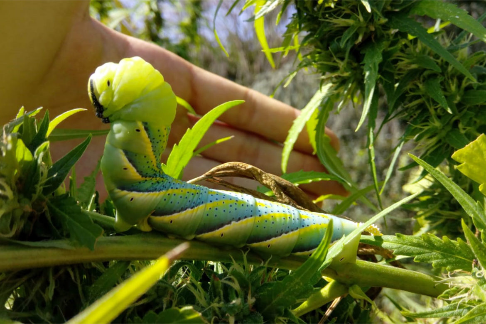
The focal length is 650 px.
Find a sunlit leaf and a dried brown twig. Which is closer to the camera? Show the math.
Sunlit leaf: at (302, 123), depth ≈ 26.5 cm
Dried brown twig: at (264, 179), depth ≈ 20.4 cm
Comparison: 20.4 < 26.5
Closer to the camera: dried brown twig
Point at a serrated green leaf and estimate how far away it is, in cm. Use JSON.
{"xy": [428, 249], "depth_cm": 18.0}
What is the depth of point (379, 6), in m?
0.226
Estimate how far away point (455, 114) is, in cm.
23.1
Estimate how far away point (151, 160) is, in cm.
19.2
